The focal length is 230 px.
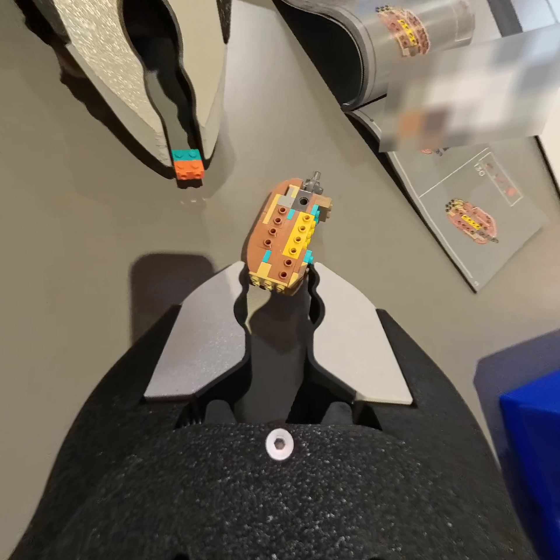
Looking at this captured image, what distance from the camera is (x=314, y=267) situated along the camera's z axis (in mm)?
121

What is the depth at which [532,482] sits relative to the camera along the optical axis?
171mm

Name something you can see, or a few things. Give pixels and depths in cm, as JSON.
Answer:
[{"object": "blue bin", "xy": [530, 454], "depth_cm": 16.7}, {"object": "grey fitting", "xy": [315, 183], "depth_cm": 15.6}, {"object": "table", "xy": [91, 227], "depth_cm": 13.8}, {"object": "open instruction booklet", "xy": [484, 218], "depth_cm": 21.6}, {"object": "brown boat-shaped hull", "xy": [286, 234], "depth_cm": 14.3}]

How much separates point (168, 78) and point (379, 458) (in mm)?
239

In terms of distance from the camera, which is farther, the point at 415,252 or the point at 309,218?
the point at 415,252

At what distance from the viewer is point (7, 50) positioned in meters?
0.145

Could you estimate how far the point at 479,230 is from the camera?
21.2 centimetres

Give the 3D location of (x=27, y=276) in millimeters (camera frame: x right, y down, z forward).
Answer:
(-136, -2, 126)

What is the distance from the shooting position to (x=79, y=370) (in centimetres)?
12.4

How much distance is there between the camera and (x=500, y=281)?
210 millimetres

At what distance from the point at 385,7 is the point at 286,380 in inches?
11.01

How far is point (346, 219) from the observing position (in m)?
0.183

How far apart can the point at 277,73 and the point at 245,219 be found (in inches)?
5.20

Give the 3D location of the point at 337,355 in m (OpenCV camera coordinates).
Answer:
(0.018, 0.024, 0.075)

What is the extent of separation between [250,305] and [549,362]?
267 mm

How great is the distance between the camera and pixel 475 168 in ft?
0.738

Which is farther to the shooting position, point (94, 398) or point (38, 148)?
point (38, 148)

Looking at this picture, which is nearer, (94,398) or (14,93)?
(94,398)
